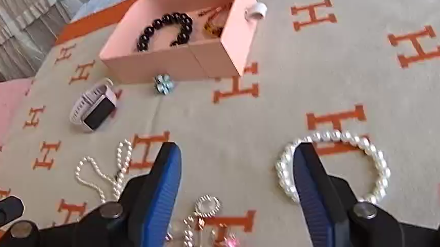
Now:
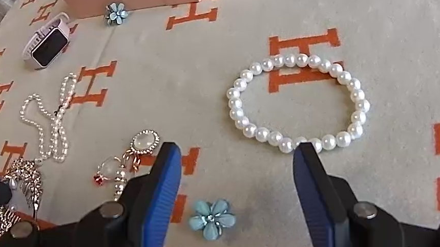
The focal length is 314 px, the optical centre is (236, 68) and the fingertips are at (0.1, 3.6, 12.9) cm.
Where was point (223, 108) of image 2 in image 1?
[272, 177]
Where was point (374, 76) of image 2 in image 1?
[394, 146]
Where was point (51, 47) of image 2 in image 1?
[99, 112]
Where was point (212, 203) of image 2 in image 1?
out of view
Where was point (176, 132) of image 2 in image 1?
[233, 198]
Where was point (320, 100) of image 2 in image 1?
[350, 169]
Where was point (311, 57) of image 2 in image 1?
[343, 132]
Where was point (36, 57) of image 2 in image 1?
[86, 122]
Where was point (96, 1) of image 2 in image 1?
[141, 71]
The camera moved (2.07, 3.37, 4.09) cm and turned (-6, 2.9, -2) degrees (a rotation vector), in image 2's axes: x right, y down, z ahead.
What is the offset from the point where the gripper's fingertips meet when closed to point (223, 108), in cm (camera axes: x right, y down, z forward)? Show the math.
In image 1: (272, 177)
Lens distortion: too large to triangulate
Depth by eye ~ 18.9 cm
Right of the camera = (x - centre x) * depth / focal length = (223 - 236) * 18.9 / 314 = -0.8 cm
Down from the camera = (y - centre y) * depth / focal length = (108 - 68) * 18.9 / 314 = 2.4 cm
Offset = (right, down, depth) - fingertips = (-0.8, 2.4, 18.9) - (0.1, 3.6, 12.9) = (-0.9, -1.2, 6.0) cm
Would the fingertips close on that exact spot? no
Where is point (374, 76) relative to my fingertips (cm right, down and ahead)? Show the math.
In image 1: (394, 146)
Lens distortion: too large to triangulate
Depth by eye ~ 16.8 cm
Right of the camera ~ 7.9 cm
Down from the camera ~ 0.5 cm
Offset = (right, down, depth) - fingertips = (7.9, 0.5, 16.8) - (0.1, 3.6, 12.9) = (7.8, -3.1, 3.9) cm
Would the fingertips close on that exact spot? no
